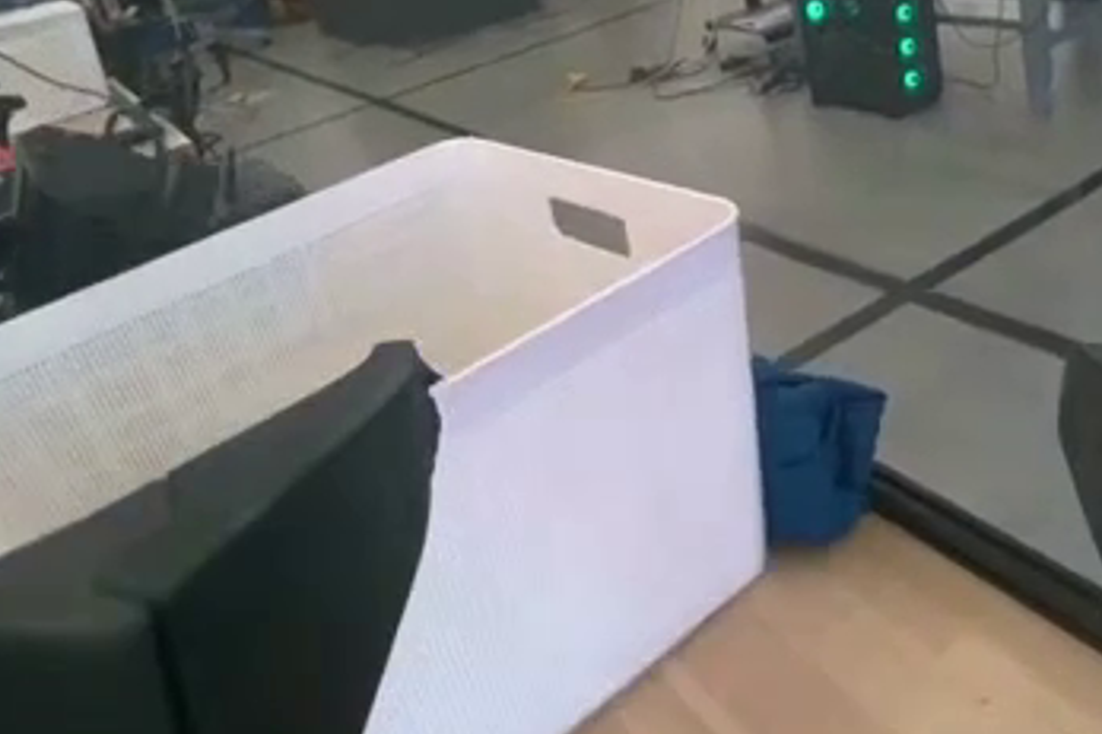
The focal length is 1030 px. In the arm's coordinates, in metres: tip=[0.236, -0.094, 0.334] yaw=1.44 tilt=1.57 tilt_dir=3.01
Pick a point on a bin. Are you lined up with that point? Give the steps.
Bin: pixel (735, 405)
Spot straight below the gripper: below the image
Error right in the image ≈ -0.026 m
Error up in the image ≈ 0.372 m
Image right, in the arm's axes = (cos(yaw), sin(yaw)) = (cos(1.44), sin(1.44)) = (0.130, 0.991)
Image up, in the arm's axes = (-sin(yaw), cos(yaw)) = (-0.991, 0.130)
Move = error right × image right + error up × image up = -0.026 × (0.130, 0.991) + 0.372 × (-0.991, 0.130) = (-0.372, 0.023) m
Target = tip + move = (0.236, -0.094) + (-0.372, 0.023) = (-0.136, -0.071) m
Distance to move = √((-0.372)² + 0.023²) = 0.373 m
Lined up (within 0.02 m)? 0.373 ≥ 0.02, so no
